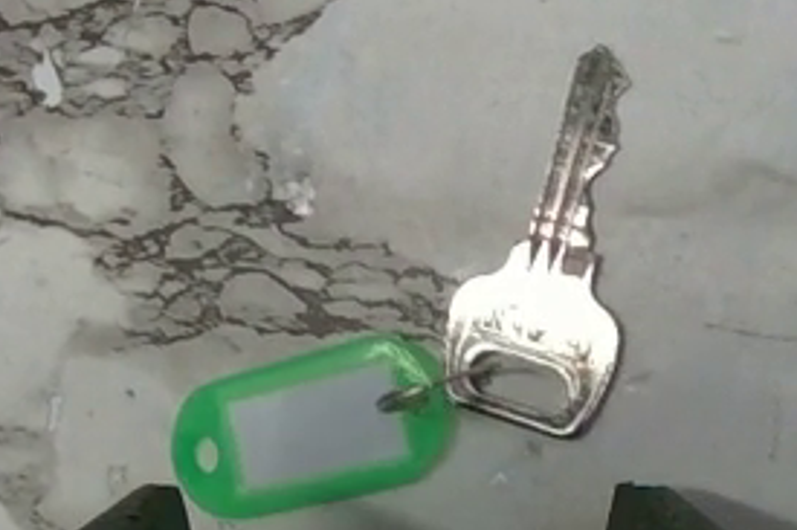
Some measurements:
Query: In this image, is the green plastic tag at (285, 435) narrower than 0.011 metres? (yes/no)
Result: No
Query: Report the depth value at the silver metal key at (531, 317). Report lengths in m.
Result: 0.160 metres
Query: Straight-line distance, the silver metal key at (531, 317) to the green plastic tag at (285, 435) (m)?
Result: 0.044 metres
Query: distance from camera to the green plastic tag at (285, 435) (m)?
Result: 0.176 metres
